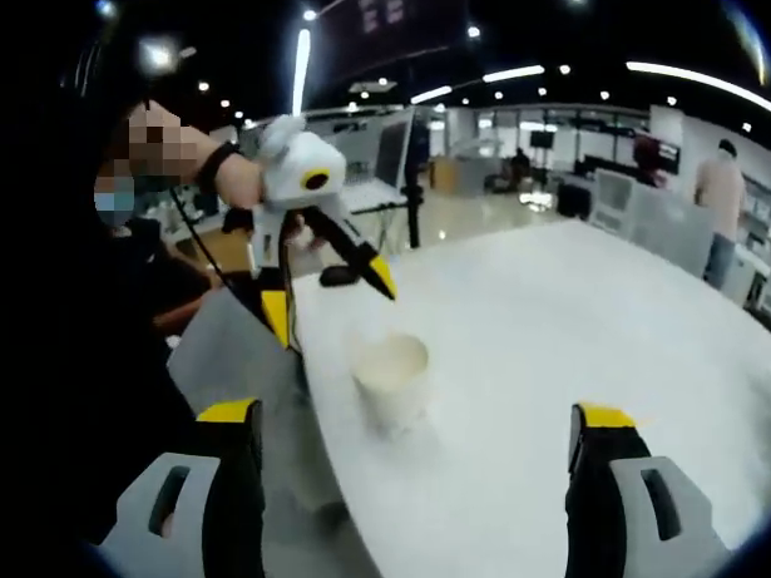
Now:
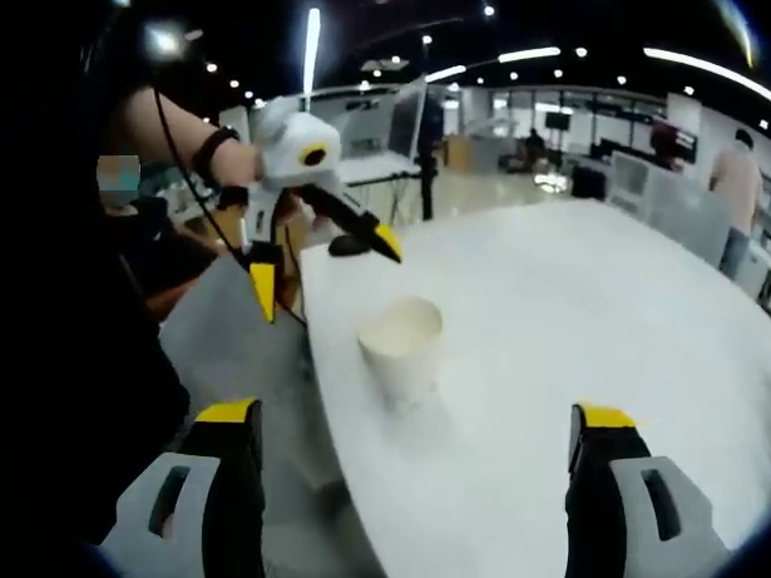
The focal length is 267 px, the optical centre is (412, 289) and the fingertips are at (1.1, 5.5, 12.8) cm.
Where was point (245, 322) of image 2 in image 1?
[243, 352]
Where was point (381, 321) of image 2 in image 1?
[372, 357]
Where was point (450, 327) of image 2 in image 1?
[438, 357]
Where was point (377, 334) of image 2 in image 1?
[368, 369]
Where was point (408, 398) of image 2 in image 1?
[398, 425]
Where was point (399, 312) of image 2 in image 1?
[387, 349]
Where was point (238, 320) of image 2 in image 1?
[239, 352]
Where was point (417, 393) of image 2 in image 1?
[407, 421]
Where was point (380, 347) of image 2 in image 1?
[371, 382]
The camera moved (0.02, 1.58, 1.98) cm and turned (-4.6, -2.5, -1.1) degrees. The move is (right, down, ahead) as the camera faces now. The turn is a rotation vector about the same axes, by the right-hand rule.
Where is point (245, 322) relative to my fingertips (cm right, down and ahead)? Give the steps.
In image 1: (243, 352)
Lens distortion: too large to triangulate
Estimated depth ≈ 27.3 cm
Right of the camera ≈ -20.1 cm
Down from the camera ≈ 4.0 cm
Offset = (right, down, depth) - fingertips = (-20.1, 4.0, 27.3) - (1.1, 5.5, 12.8) = (-21.2, -1.5, 14.5) cm
Between the fingers? no
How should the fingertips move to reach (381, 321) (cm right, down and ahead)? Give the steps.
In image 1: (372, 357)
Lens distortion: too large to triangulate
Estimated depth ≈ 22.4 cm
Right of the camera = (x - centre x) * depth / focal length = (381 - 412) * 22.4 / 267 = -2.6 cm
Down from the camera = (y - centre y) * depth / focal length = (321 - 289) * 22.4 / 267 = 2.7 cm
Offset = (right, down, depth) - fingertips = (-2.6, 2.7, 22.4) - (1.1, 5.5, 12.8) = (-3.7, -2.8, 9.6) cm
Between the fingers? no
